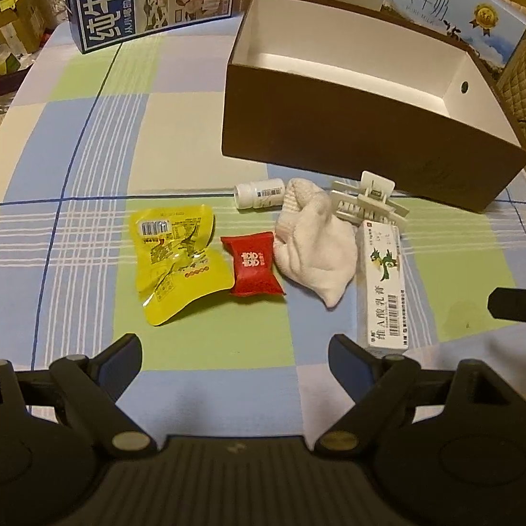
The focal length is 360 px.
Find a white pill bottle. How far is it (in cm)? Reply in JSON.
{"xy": [259, 192], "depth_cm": 33.6}
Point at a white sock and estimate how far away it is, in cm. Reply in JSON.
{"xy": [314, 247], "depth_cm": 28.7}
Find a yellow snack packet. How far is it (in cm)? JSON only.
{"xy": [176, 261], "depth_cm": 29.3}
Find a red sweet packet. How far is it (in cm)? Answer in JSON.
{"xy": [255, 263], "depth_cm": 29.4}
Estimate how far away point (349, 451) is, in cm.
5.7
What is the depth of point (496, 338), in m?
0.297
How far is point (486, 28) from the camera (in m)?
0.400
